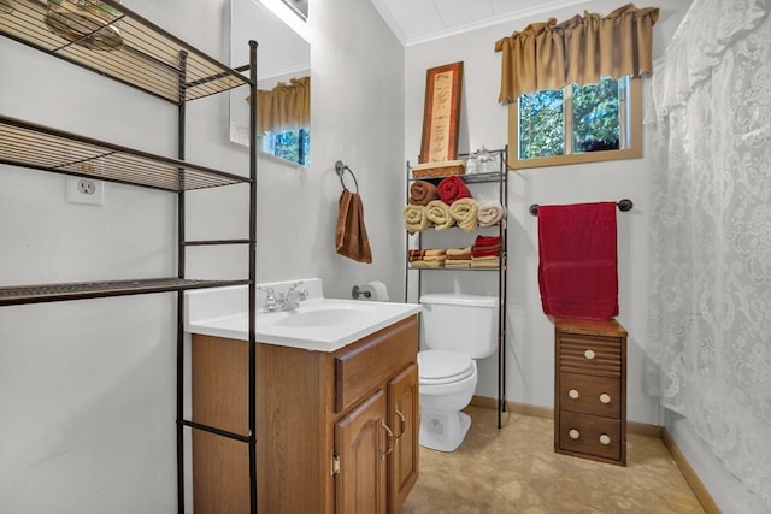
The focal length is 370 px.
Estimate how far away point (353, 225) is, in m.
1.85
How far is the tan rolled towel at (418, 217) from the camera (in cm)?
227.5
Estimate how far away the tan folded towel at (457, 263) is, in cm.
227.1
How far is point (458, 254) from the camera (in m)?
2.27
